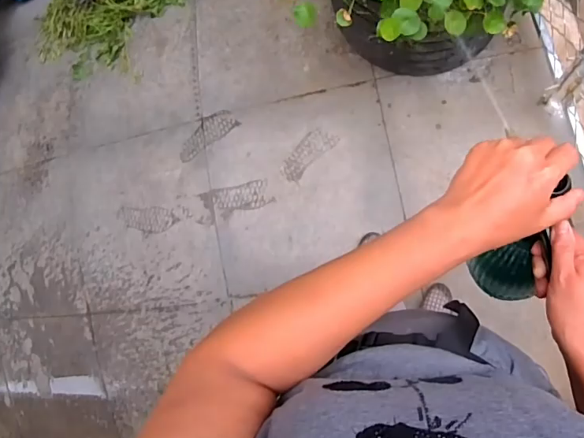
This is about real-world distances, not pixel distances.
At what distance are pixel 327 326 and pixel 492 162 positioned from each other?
0.182m

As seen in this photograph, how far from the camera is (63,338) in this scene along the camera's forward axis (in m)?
1.718

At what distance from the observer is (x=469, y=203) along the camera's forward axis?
1.152 feet

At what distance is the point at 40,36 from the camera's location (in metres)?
1.852

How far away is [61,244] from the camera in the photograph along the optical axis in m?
1.763

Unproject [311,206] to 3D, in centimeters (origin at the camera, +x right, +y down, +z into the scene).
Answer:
(6.3, -4.1, 153.3)

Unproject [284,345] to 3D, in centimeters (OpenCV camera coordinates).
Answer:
(-0.9, 9.7, 36.3)

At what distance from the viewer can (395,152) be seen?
1454mm

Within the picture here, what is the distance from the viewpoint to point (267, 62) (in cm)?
156.1

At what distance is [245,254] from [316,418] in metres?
1.273

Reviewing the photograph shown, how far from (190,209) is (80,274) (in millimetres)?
529

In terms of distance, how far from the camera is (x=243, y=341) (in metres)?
0.370

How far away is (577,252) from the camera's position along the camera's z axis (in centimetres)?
39.3

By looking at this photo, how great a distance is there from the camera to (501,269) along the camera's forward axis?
0.498 meters

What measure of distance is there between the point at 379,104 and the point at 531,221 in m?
1.212

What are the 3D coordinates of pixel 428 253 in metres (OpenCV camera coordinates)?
(0.102, 0.027, 0.357)
